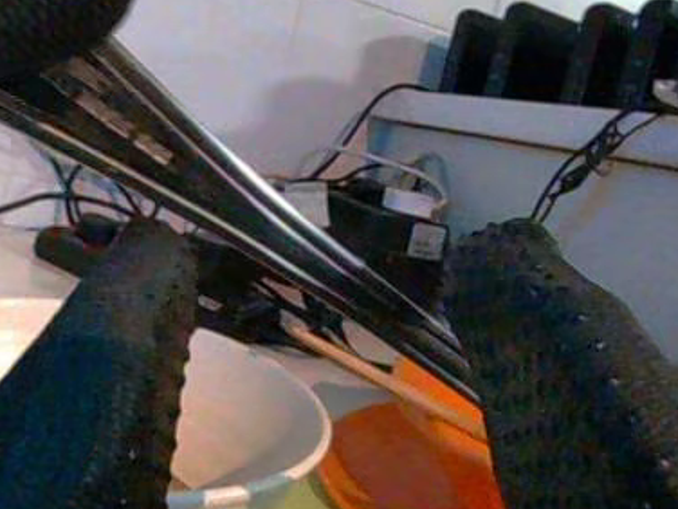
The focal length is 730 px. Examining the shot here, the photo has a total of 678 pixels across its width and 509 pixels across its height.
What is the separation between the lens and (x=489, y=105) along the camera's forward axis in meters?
0.739

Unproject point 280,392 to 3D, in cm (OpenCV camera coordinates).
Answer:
(-2.4, 5.5, 29.8)

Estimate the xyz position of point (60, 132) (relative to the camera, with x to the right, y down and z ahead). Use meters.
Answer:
(-0.037, -0.016, 0.093)

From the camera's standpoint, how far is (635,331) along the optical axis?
7.7 centimetres

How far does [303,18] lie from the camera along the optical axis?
2.756 feet

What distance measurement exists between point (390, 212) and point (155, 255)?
0.638 m

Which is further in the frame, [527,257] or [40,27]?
[527,257]

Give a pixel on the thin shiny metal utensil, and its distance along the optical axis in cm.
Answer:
(251, 197), 10.6 cm

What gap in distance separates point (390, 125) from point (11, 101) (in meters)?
0.837

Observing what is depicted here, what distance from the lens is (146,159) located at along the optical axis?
9.9 centimetres

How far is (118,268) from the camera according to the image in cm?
8.5

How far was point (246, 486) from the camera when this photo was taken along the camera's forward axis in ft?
0.683

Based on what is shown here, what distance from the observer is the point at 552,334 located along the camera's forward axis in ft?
0.251

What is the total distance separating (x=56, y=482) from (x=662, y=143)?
573 millimetres

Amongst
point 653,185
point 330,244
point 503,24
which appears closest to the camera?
point 330,244

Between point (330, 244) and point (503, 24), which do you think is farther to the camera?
point (503, 24)

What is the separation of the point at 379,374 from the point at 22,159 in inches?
21.86

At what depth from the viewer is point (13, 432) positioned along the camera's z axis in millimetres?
60
